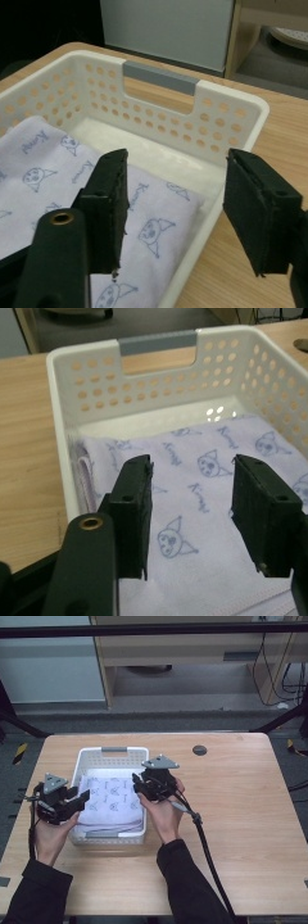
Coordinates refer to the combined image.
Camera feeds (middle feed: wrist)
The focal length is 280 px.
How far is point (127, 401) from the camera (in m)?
0.299
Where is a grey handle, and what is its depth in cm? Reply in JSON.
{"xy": [159, 341], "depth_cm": 26.7}
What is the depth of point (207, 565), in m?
0.183
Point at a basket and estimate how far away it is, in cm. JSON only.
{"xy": [289, 404], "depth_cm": 25.8}
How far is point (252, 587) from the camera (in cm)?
17.7
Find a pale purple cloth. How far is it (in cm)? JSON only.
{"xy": [213, 501], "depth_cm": 21.4}
